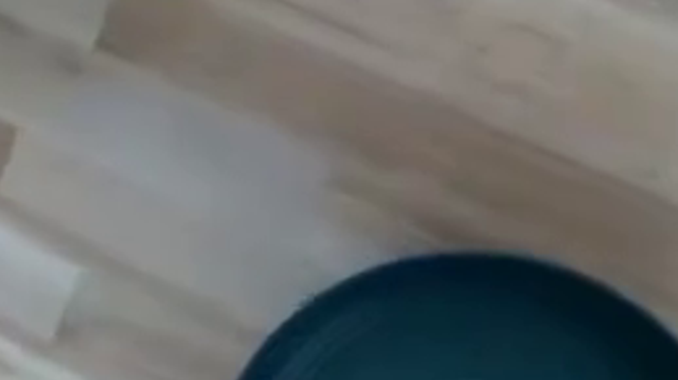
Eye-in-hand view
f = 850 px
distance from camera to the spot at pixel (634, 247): 12.9 inches
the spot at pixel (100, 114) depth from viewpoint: 14.3 inches
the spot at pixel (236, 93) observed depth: 14.0 inches
